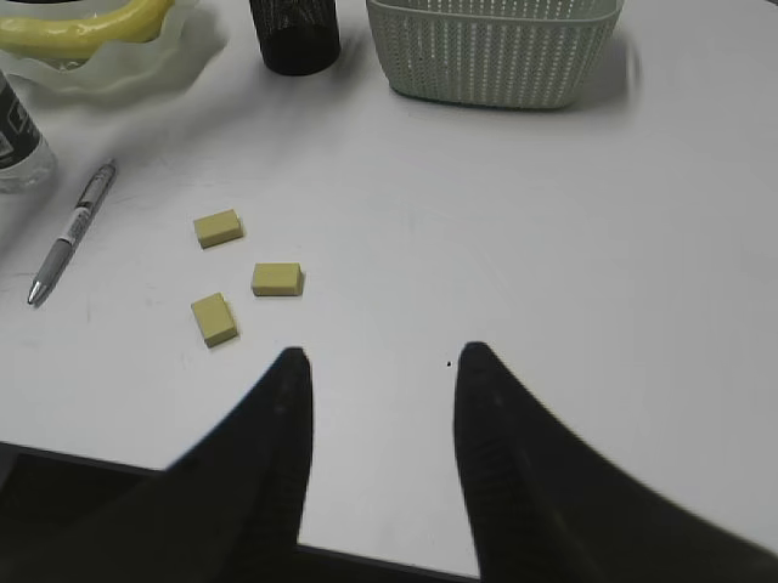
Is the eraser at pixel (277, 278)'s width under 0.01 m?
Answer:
no
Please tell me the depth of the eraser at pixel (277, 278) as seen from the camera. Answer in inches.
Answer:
16 in
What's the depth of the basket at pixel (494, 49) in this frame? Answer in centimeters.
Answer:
45 cm
